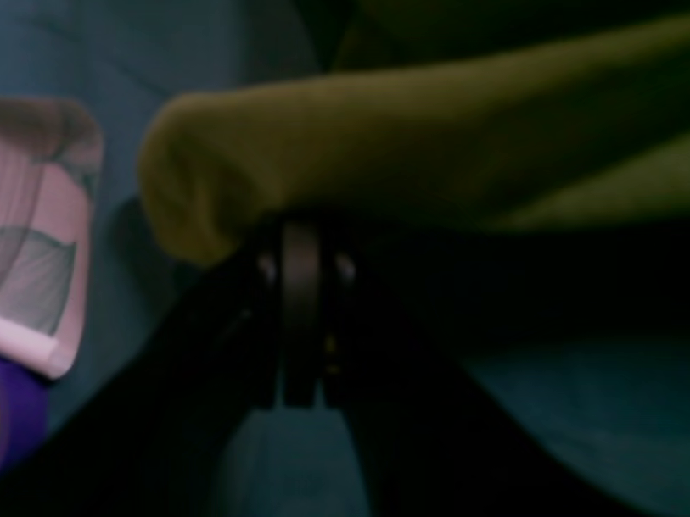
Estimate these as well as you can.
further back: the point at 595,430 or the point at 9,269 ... The point at 9,269
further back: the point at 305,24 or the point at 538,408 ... The point at 305,24
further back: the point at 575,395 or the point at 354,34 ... The point at 354,34
